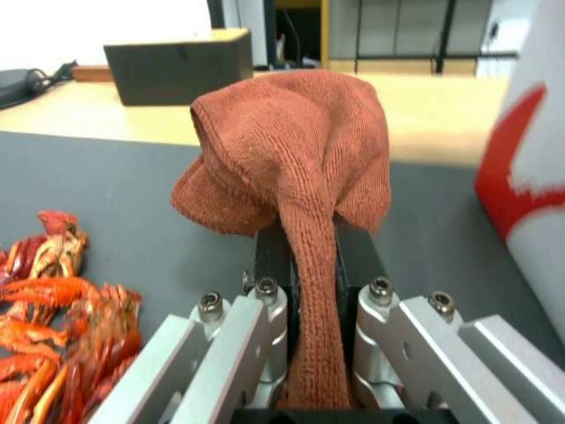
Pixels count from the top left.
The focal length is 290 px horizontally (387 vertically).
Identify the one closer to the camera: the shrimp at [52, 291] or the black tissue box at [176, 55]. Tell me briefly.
Should be the shrimp.
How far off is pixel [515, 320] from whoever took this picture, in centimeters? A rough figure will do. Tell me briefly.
Around 20 centimeters.
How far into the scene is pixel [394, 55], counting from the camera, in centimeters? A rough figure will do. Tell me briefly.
Roughly 231 centimeters.
